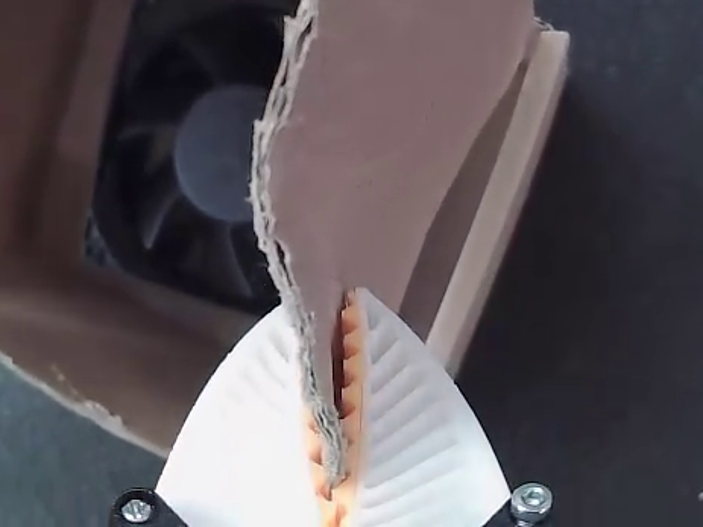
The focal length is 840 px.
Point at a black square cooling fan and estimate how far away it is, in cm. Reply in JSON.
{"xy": [199, 163], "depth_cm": 25.0}
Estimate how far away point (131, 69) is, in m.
0.258
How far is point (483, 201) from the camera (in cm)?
17.4
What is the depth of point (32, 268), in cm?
29.0
